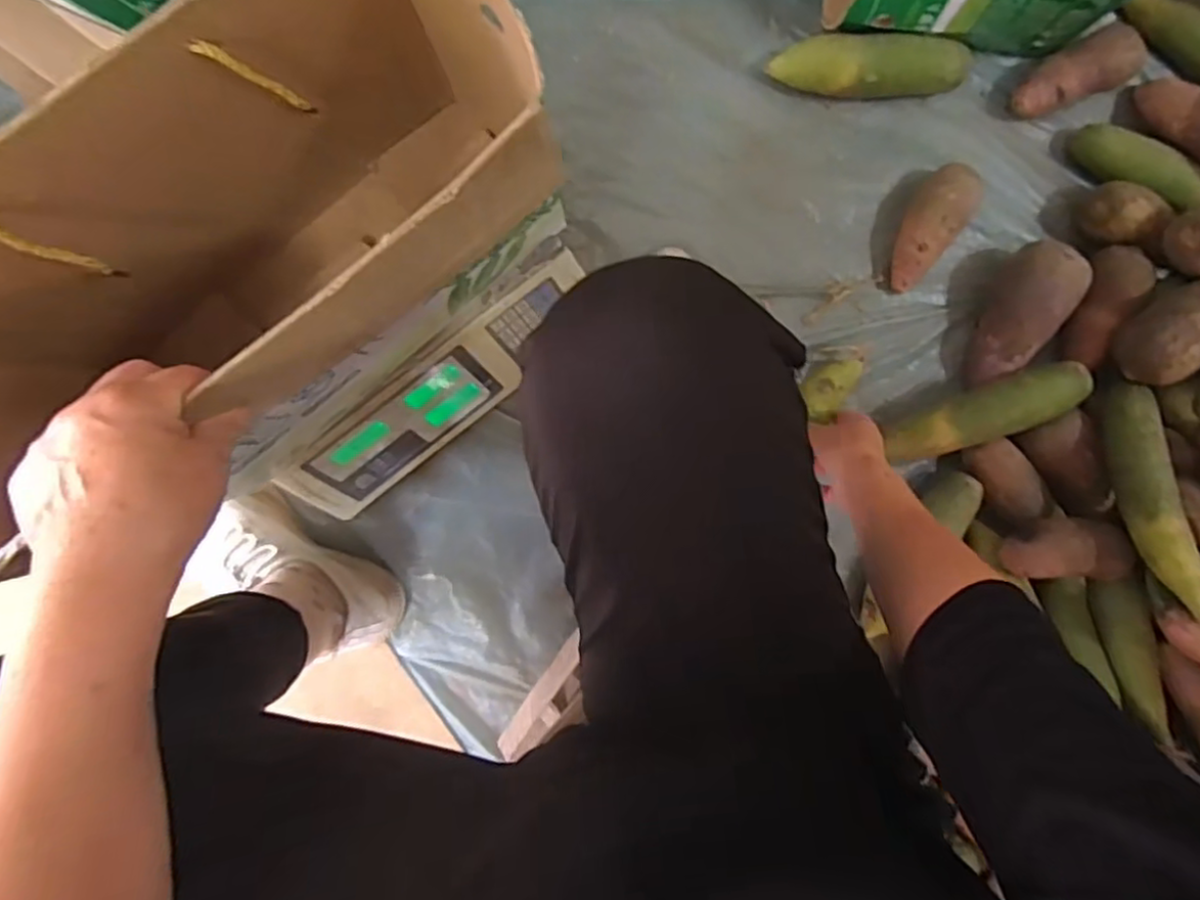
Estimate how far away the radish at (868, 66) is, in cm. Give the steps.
Endpoints: (766, 65), (971, 69)
Real size ≈ 20.9 cm
Size in the image = sqrt((971 - 766)^2 + (69 - 65)^2) = 205 px
Focal length ≈ 660 px
Depth = focal length * real size / size in the image = 660 * 20.9 / 205 = 67.3 cm
